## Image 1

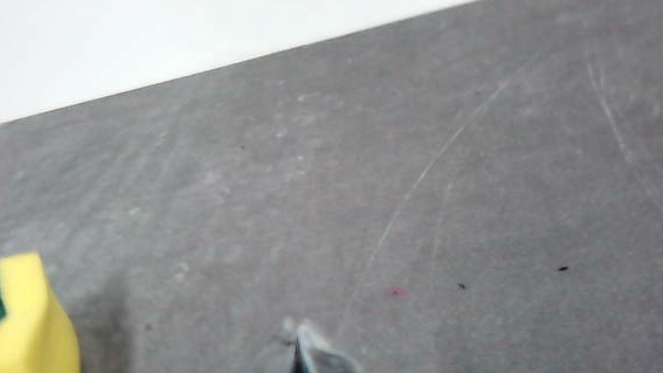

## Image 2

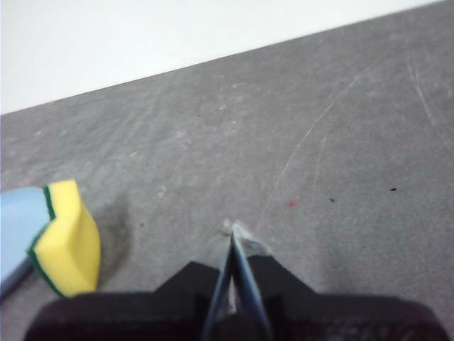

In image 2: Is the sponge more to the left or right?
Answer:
left
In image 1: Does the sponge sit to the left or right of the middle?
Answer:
left
